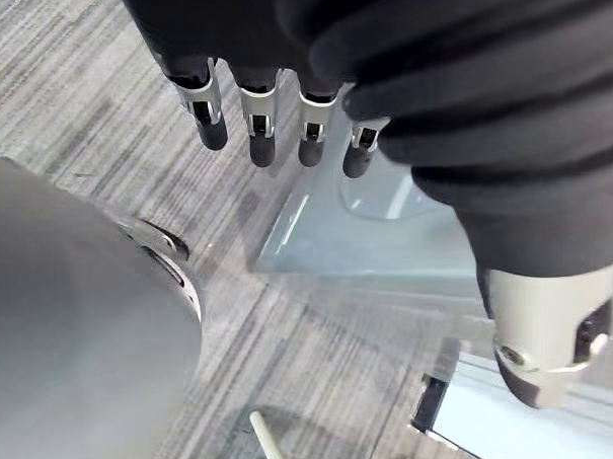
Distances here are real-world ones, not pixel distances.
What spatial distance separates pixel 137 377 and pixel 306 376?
519 mm

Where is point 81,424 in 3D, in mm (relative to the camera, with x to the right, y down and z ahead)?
(-94, 81, 130)

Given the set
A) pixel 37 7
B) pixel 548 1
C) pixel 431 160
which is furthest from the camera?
pixel 37 7

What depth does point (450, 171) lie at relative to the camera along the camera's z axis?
0.181 ft

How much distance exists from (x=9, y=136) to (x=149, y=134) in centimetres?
19.5

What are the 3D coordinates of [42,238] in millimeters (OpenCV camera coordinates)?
(-111, 4, 133)

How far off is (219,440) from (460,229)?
585mm

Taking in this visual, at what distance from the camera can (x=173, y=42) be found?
78mm

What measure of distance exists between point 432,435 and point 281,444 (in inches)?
14.82

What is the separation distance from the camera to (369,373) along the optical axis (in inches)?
26.95

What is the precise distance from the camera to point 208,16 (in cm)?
6.5

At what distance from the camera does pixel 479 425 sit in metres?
0.622

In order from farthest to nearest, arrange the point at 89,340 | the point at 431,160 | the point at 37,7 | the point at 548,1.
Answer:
1. the point at 37,7
2. the point at 89,340
3. the point at 431,160
4. the point at 548,1

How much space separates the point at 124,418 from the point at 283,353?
0.479 metres

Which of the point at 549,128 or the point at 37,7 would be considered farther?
the point at 37,7

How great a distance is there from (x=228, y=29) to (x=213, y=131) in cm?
9.4

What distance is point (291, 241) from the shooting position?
0.527 meters

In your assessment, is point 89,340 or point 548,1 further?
point 89,340

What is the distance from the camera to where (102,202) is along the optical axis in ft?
1.737

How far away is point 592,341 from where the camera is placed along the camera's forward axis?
0.194 feet

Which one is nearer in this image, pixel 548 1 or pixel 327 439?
pixel 548 1

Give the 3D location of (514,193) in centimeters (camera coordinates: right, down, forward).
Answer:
(3.3, -0.6, 4.8)

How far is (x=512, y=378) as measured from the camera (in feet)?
0.246
